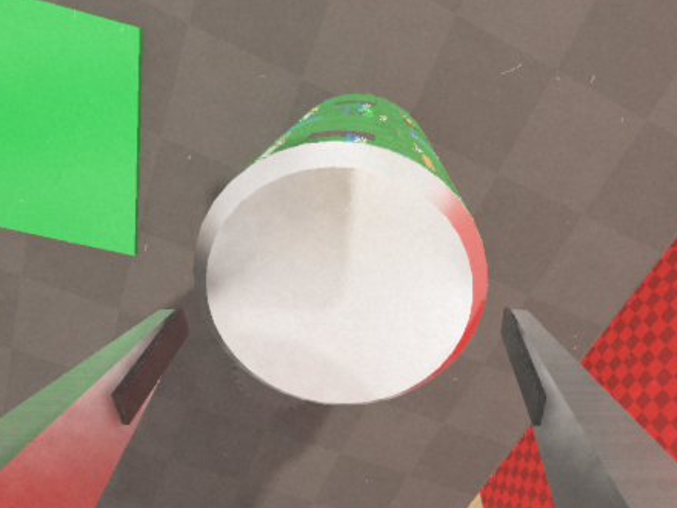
In which direction and by how much should the end effector translate sideways to align with the tile located at <48, 119>? left by 134 millimeters
Is the TCP nearer the surface at <291, 110> or the can located at <342, 259>? the can located at <342, 259>
Is the surface at <208, 183> leftwards compared to the claw? Return a boolean. true
How far left/right must the TCP travel to sit in line with the surface at <305, 320>? left by 9 millimeters
Looking at this photo, what's the depth of the tile located at <48, 119>? approximately 197 millimeters
In gripper-forward terms, how far away is the surface at <305, 320> from the tips? approximately 6 millimeters
